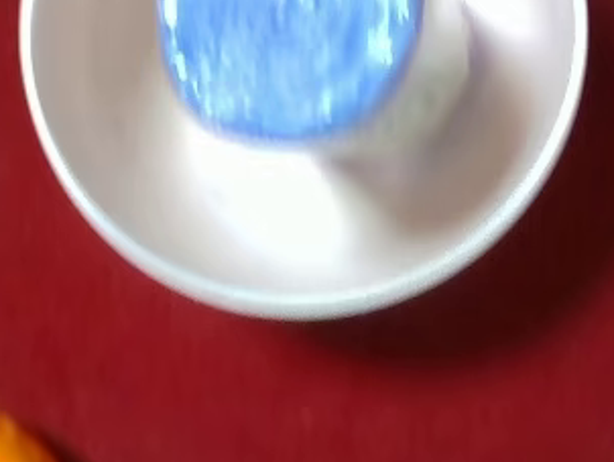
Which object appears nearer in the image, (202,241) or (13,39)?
(202,241)

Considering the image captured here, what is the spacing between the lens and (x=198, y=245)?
14.00 inches

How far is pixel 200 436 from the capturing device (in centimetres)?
40.6

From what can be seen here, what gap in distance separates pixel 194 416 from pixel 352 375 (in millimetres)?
54

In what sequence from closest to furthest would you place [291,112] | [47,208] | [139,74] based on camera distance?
1. [291,112]
2. [139,74]
3. [47,208]

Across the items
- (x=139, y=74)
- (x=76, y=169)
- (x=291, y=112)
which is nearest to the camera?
(x=291, y=112)

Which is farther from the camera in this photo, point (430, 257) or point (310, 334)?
point (310, 334)

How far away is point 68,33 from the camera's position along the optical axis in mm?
347

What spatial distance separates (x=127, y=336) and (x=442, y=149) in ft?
0.395

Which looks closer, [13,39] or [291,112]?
[291,112]

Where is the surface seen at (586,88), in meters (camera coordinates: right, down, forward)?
(0.087, -0.044, 0.391)

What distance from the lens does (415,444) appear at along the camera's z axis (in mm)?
398

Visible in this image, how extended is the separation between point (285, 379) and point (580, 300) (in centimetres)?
9.7

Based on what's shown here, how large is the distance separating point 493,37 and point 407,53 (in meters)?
0.103

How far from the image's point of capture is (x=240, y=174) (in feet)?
1.280

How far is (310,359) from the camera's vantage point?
401mm

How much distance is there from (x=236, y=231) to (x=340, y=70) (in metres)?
0.115

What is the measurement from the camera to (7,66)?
0.410 metres

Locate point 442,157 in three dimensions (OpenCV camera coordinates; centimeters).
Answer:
(4.2, -2.2, 38.2)

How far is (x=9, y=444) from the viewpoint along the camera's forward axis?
1.249ft

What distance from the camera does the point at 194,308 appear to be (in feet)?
1.330

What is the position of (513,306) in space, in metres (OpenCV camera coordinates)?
(0.065, 0.024, 0.394)
